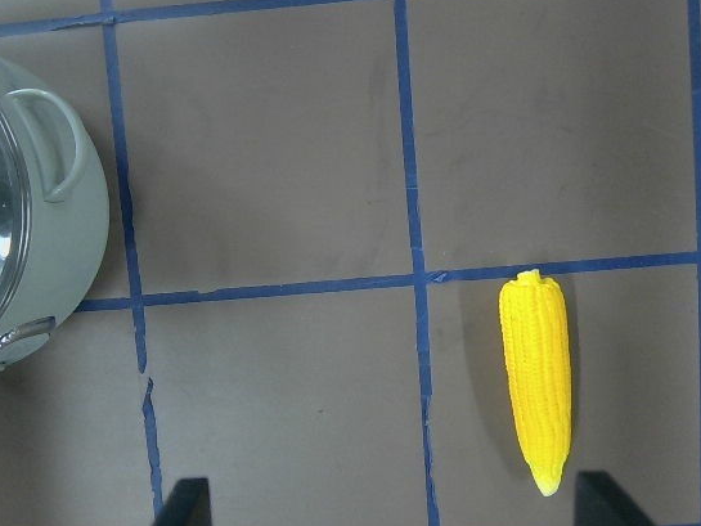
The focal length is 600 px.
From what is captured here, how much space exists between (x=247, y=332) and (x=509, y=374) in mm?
222

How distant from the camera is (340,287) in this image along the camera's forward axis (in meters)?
0.51

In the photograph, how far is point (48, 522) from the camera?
1.746ft

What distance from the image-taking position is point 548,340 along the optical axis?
1.524 feet

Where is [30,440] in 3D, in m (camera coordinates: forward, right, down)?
(0.527, -0.286, 0.159)

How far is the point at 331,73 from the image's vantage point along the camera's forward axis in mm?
495

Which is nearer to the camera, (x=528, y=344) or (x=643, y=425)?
(x=528, y=344)

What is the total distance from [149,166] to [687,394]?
49.6cm

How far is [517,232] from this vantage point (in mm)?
502

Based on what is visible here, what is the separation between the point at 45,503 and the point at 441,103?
1.626 feet

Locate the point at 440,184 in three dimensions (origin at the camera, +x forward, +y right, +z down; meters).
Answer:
(0.500, 0.075, -0.065)

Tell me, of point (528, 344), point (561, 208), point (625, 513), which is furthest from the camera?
point (561, 208)

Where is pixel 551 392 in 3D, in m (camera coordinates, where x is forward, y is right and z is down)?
(0.469, 0.158, 0.102)

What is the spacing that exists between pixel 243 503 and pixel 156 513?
80mm

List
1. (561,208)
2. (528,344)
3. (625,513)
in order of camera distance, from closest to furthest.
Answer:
1. (625,513)
2. (528,344)
3. (561,208)

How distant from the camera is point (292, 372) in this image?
0.52 metres

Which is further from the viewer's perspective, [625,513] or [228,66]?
[228,66]

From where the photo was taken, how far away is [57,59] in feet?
1.64

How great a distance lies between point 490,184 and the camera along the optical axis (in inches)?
19.64

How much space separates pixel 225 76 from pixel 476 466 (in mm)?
395

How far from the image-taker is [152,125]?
50.2 cm

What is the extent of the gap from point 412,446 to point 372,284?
14.6cm
